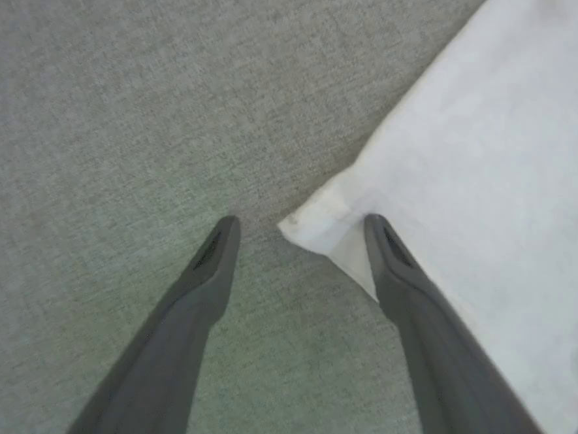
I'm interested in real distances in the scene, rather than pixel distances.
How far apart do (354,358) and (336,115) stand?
0.080 m

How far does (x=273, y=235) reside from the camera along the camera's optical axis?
4.07 inches

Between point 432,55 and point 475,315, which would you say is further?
point 475,315

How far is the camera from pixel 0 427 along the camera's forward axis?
0.121 metres

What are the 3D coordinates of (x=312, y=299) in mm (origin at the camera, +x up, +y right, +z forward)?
(-27, 8, 106)

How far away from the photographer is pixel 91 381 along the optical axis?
11.5 cm

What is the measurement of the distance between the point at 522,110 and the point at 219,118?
101 mm

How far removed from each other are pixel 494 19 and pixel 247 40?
3.05 inches

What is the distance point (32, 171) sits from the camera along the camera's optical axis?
10.6cm

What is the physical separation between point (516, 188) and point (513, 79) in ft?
0.121

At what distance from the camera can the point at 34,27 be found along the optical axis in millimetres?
101

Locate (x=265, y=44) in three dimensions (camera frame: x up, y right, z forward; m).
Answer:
(0.054, -0.007, 0.096)

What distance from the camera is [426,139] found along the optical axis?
104 millimetres

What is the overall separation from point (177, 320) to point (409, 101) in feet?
0.290

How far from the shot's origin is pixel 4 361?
0.382 feet

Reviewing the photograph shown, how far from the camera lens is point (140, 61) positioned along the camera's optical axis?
0.100 m

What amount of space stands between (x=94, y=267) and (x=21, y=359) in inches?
1.90

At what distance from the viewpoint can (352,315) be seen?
106 mm

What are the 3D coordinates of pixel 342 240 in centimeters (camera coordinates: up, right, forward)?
(-0.7, 1.8, 10.5)

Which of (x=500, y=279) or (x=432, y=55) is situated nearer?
(x=432, y=55)
